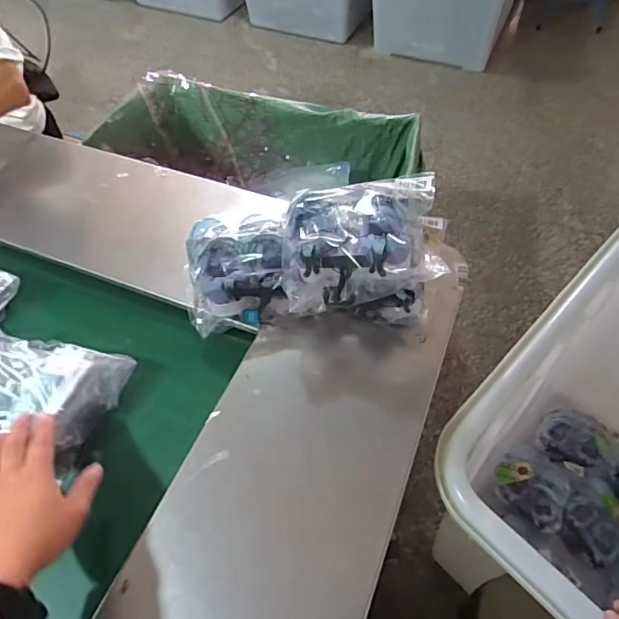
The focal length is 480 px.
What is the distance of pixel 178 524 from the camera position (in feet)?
1.729

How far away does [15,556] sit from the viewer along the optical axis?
0.436m

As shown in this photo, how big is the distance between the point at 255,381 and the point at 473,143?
5.696 ft

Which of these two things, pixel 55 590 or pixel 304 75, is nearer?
pixel 55 590

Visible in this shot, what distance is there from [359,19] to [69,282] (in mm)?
2216

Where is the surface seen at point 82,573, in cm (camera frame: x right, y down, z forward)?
(-23.7, 27.7, 53.9)

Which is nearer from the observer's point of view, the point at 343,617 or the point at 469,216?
the point at 343,617

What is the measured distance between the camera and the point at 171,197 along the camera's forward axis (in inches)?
33.44

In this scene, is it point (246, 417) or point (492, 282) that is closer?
point (246, 417)

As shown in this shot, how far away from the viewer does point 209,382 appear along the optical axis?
0.647m

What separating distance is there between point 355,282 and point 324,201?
117mm

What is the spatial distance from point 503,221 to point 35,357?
61.54 inches

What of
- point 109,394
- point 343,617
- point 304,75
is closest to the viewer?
point 343,617

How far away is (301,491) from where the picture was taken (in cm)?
54.1

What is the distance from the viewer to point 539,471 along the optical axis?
118.6 cm

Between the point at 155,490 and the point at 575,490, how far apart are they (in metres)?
1.081

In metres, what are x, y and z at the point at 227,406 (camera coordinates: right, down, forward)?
(-0.099, 0.118, 0.601)

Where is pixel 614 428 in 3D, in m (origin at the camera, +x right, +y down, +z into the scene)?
(0.884, 0.343, 1.336)

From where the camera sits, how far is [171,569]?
50.4cm

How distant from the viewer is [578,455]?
1226mm

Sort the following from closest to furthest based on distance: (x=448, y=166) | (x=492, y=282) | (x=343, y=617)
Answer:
1. (x=343, y=617)
2. (x=492, y=282)
3. (x=448, y=166)

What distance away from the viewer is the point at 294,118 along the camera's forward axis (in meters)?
1.123

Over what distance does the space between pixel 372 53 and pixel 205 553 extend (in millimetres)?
2524
